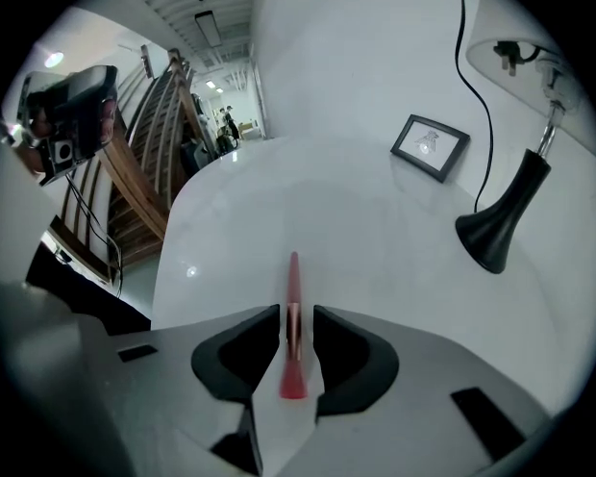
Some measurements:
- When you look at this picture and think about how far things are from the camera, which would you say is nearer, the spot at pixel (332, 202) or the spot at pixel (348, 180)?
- The spot at pixel (332, 202)
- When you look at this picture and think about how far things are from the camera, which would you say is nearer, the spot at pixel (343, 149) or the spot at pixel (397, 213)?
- The spot at pixel (397, 213)
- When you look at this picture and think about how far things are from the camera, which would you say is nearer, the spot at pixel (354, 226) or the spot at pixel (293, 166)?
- The spot at pixel (354, 226)
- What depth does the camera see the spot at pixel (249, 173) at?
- Roughly 301 millimetres
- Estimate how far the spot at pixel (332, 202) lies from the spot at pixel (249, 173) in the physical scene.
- Roughly 208 millimetres
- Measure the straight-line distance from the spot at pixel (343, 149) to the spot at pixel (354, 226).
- Roughly 279 millimetres
